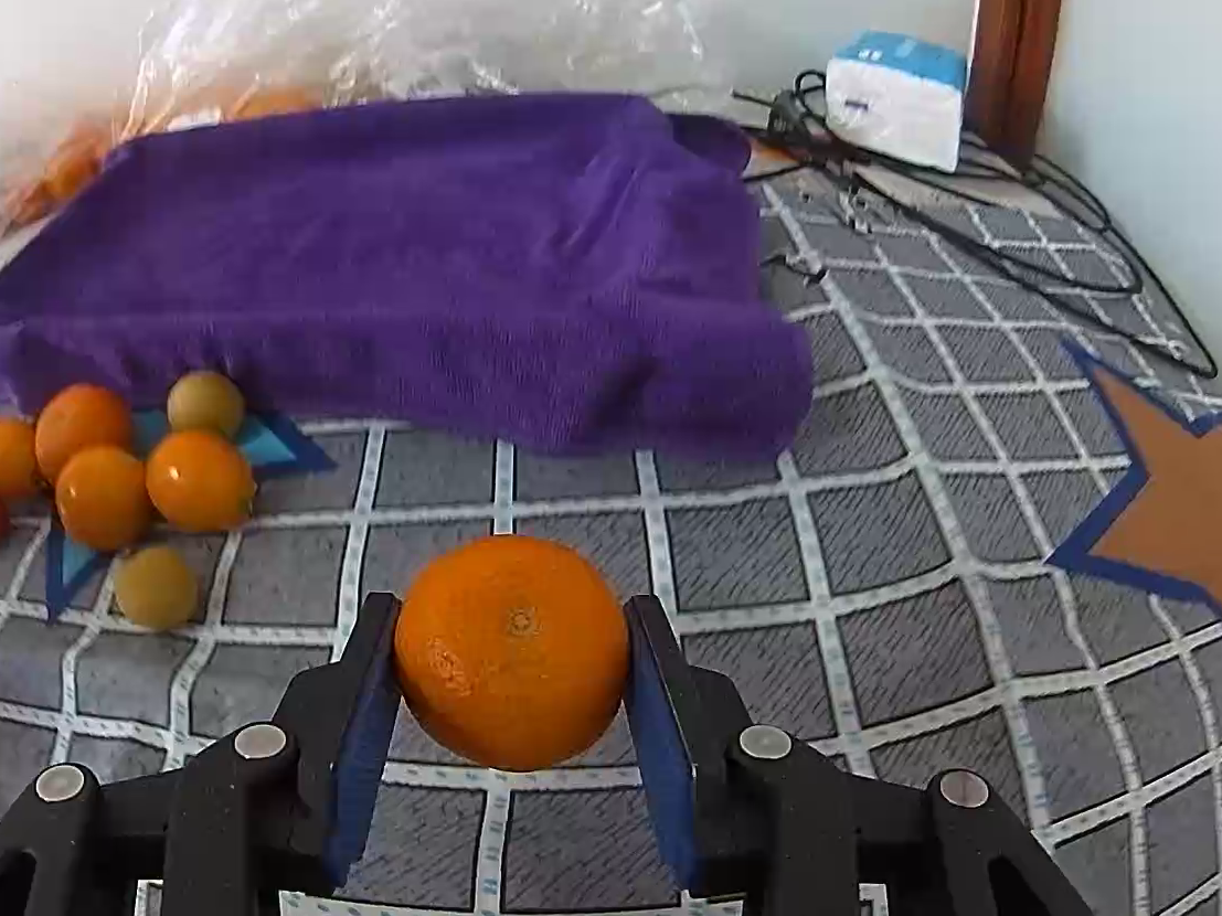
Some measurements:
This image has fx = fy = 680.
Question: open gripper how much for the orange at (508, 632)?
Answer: 3.7 cm

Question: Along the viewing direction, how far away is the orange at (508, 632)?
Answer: 9.9 cm

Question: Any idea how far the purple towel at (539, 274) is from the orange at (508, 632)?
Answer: 19.0 cm

